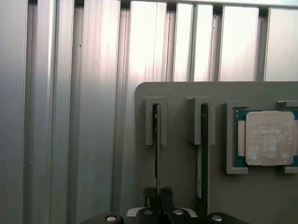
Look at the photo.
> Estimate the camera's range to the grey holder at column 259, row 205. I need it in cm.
Somewhere near 18.8 centimetres.
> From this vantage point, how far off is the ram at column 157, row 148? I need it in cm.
I'd say 16.3 centimetres.
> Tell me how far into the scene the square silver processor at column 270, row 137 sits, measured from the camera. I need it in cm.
The square silver processor at column 270, row 137 sits about 17.6 centimetres away.
